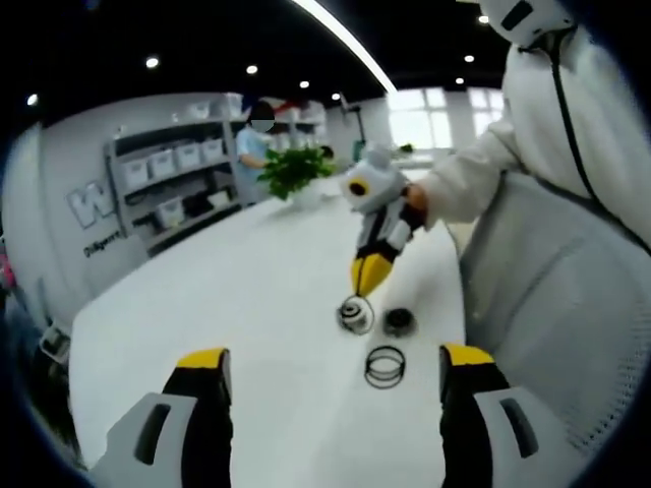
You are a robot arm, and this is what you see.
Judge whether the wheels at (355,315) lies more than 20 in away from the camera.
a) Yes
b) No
b
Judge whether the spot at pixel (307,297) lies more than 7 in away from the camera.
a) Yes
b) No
a
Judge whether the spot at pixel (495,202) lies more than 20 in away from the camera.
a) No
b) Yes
a
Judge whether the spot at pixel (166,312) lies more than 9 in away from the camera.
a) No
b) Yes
b
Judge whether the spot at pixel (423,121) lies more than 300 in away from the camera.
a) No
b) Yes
a
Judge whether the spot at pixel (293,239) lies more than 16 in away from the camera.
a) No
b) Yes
b
